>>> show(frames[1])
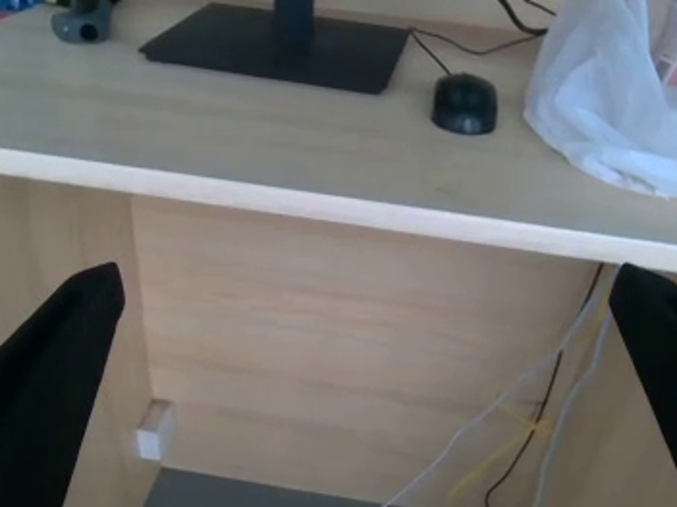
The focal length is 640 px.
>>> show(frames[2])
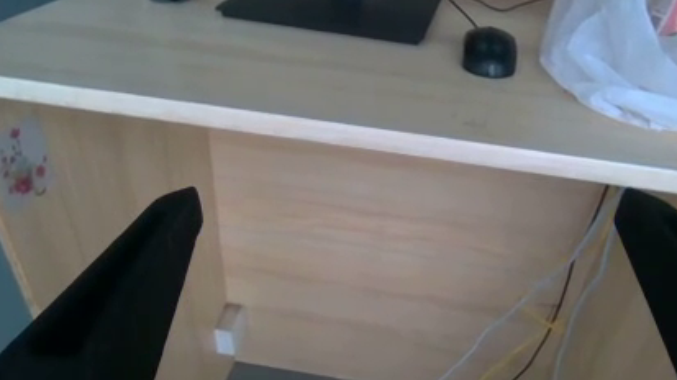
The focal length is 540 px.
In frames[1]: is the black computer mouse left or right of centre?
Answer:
right
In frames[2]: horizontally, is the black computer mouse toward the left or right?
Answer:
right
